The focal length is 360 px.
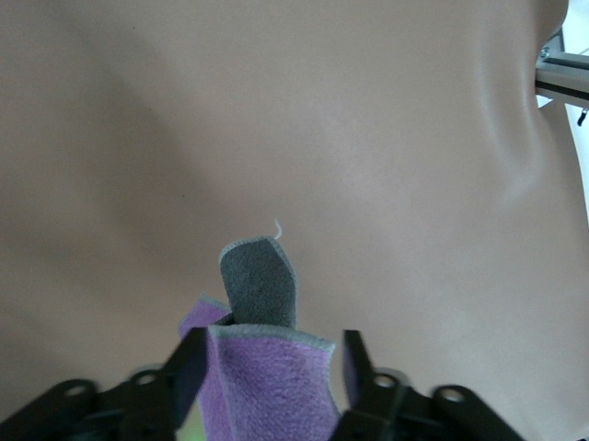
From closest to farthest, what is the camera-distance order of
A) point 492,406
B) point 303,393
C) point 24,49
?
point 303,393 < point 24,49 < point 492,406

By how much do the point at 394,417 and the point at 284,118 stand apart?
15.02 inches

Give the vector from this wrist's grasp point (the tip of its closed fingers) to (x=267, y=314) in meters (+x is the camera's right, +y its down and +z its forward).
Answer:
(-0.005, -0.017, 0.015)

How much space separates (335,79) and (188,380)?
1.230 ft

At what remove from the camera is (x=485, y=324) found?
2.305ft

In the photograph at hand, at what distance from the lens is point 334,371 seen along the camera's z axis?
0.688 metres

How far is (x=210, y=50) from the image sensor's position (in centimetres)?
37.9

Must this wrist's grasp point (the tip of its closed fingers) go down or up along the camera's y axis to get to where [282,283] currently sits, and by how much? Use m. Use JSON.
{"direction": "up", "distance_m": 0.032}

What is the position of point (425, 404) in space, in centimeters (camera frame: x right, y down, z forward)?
(4.0, 5.6, 10.9)

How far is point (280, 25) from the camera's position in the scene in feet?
1.243

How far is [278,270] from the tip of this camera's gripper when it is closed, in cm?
4.3

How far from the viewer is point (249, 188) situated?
18.43 inches

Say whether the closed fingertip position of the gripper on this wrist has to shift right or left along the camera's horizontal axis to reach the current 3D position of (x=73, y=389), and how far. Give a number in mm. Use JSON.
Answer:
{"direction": "left", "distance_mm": 57}

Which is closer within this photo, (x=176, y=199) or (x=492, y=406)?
(x=176, y=199)

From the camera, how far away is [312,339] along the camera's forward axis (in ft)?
0.505

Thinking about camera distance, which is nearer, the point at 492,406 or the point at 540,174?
the point at 540,174

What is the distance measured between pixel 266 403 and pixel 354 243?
40.9 centimetres

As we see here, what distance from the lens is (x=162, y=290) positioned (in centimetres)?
52.4

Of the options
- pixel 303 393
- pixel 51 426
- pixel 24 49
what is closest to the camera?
pixel 51 426

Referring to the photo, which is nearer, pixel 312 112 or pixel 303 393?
pixel 303 393

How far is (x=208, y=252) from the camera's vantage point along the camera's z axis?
505 millimetres

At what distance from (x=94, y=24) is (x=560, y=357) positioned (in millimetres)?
1067

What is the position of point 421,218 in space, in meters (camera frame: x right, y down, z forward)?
(0.188, -0.010, 0.542)

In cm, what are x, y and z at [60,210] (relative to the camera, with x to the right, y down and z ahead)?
(-29.3, -1.7, 43.7)

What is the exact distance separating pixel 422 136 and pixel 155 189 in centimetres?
35.4

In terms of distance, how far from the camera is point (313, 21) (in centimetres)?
38.3

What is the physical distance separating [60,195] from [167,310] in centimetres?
22.1
